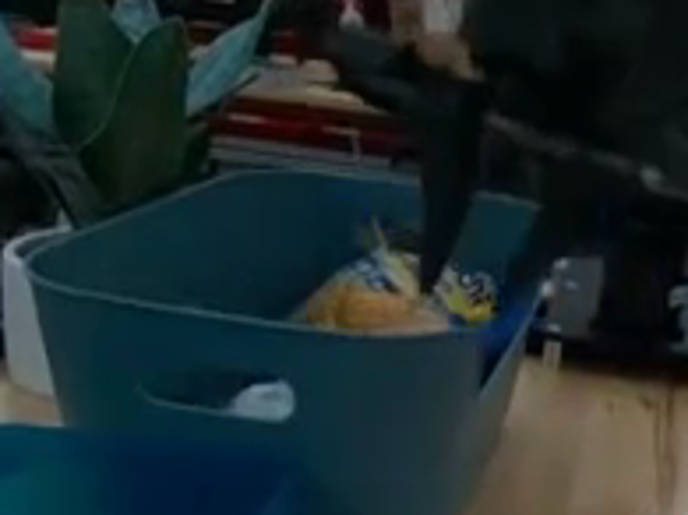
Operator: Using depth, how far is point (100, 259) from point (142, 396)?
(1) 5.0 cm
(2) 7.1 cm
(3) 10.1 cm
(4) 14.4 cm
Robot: (3) 10.1 cm
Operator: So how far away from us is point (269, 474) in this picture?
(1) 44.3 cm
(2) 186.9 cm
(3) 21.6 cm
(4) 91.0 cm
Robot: (1) 44.3 cm
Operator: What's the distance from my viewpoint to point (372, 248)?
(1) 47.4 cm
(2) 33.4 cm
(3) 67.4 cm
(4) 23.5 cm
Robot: (3) 67.4 cm
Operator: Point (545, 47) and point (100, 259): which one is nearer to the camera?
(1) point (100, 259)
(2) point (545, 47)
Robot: (2) point (545, 47)
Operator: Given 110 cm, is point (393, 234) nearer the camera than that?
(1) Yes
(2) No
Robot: (1) Yes
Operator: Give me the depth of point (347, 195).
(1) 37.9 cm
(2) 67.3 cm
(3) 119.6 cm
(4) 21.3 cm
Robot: (2) 67.3 cm
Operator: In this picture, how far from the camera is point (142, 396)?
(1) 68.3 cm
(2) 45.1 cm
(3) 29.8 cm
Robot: (2) 45.1 cm
